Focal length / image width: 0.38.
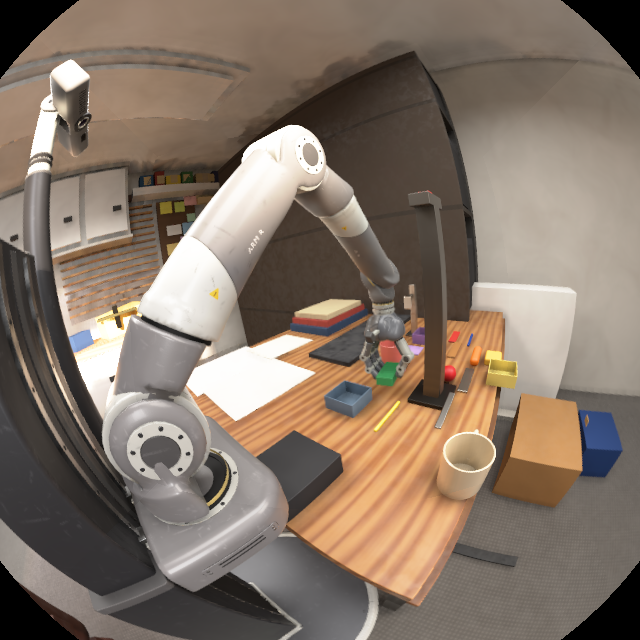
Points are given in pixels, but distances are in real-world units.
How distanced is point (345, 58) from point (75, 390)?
233.4cm

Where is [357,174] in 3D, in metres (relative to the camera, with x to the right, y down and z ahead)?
(0.234, -0.909, 1.309)

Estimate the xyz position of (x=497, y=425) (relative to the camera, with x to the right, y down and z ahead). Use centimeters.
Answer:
(120.6, 71.7, 122.0)

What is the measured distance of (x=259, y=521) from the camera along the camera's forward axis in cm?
19.9

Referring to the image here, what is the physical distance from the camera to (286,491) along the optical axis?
13.76 inches

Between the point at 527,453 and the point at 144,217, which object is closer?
the point at 527,453

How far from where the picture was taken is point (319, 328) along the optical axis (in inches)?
51.37

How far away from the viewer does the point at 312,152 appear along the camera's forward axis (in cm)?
27.5

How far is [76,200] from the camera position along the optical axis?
1334 millimetres

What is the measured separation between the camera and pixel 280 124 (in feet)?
5.054

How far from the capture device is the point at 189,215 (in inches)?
103.74

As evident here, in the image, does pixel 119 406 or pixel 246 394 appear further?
pixel 246 394

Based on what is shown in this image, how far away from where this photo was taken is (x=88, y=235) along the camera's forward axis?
5.035ft

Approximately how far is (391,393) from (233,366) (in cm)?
71.8

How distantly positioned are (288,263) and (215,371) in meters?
1.204

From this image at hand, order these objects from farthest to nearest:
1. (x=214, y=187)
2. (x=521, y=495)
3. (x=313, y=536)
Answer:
1. (x=214, y=187)
2. (x=521, y=495)
3. (x=313, y=536)

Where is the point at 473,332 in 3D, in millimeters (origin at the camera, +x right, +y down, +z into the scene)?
(743, 60, 1005)

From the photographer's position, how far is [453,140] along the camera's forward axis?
116.1cm

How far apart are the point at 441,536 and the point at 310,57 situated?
8.032 ft

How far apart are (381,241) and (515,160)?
1308 mm

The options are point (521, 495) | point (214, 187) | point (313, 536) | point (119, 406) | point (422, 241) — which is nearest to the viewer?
point (119, 406)

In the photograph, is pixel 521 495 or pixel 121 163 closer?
pixel 521 495

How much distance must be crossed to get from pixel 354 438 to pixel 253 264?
0.478 meters
